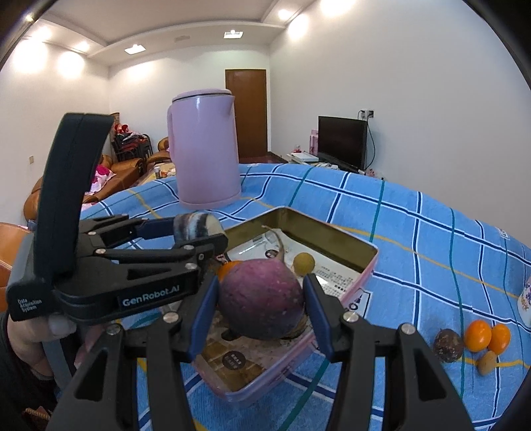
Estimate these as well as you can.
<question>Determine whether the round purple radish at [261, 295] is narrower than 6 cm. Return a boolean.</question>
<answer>True</answer>
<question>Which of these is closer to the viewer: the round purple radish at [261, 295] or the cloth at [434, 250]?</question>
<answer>The round purple radish.</answer>
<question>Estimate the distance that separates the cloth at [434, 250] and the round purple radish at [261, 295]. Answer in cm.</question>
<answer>31.2 cm.</answer>
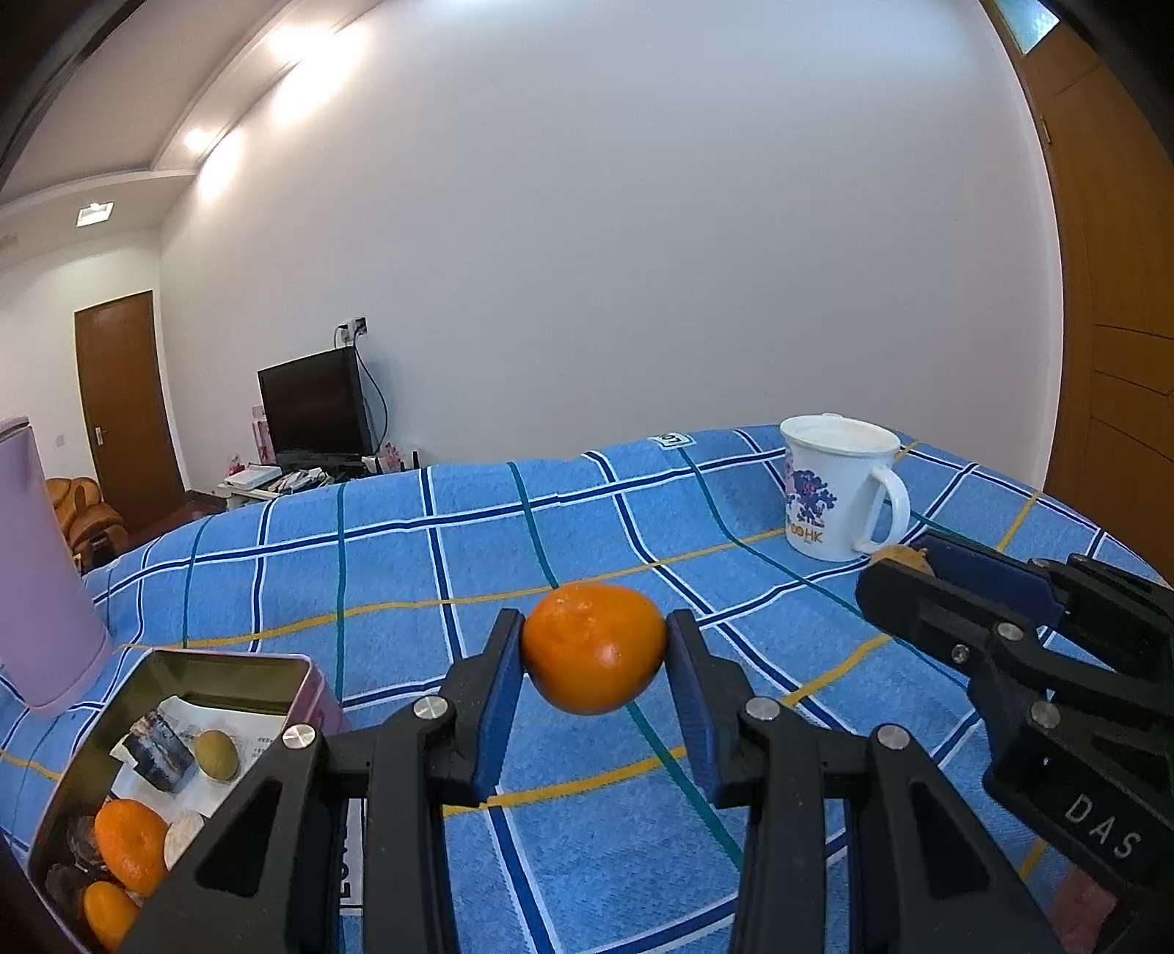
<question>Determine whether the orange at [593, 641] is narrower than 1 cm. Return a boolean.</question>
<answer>False</answer>
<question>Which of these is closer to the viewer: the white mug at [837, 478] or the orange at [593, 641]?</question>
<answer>The orange.</answer>
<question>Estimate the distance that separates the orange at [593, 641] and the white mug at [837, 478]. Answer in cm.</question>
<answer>25.8 cm.</answer>
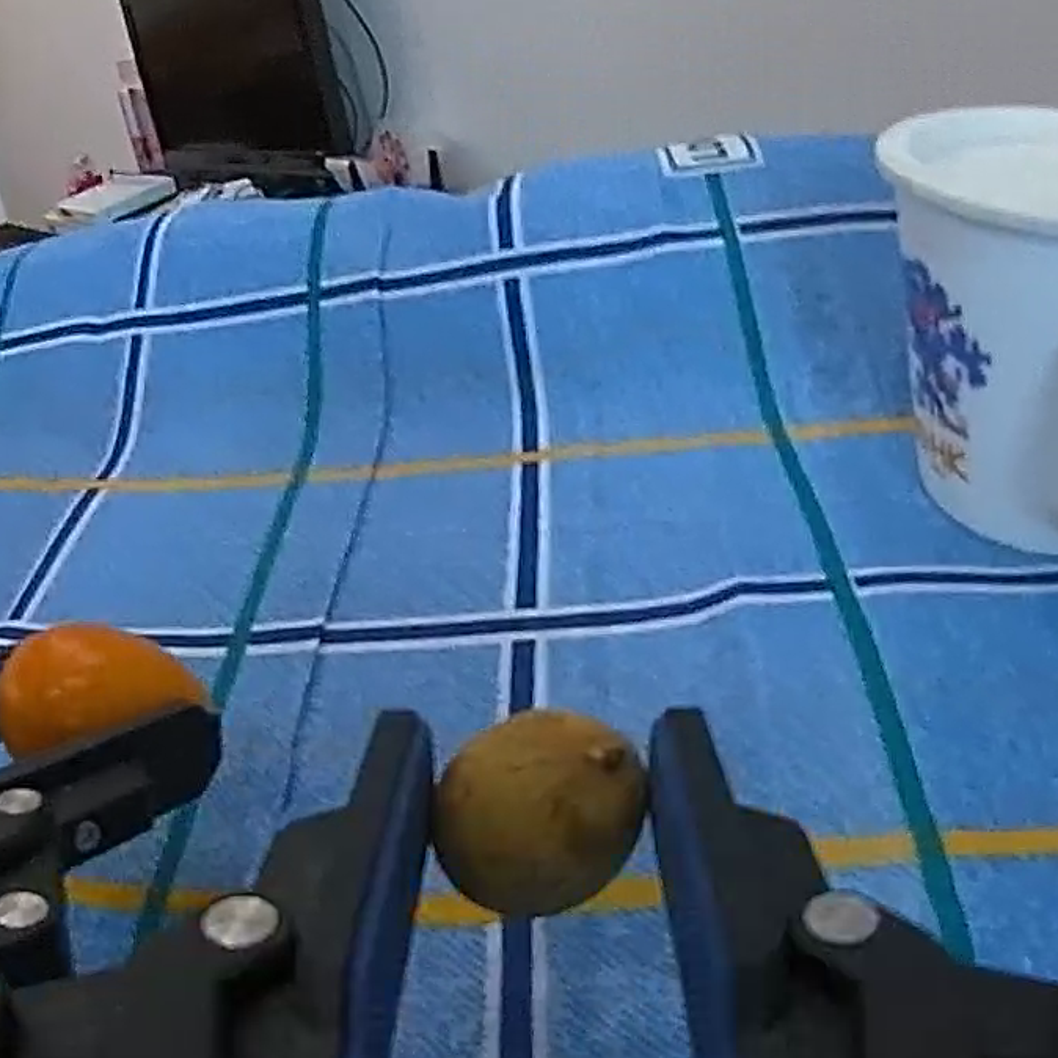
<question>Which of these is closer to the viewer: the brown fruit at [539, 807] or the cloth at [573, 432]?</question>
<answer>The brown fruit.</answer>
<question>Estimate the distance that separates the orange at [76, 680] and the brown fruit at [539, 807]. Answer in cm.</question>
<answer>9.4 cm.</answer>
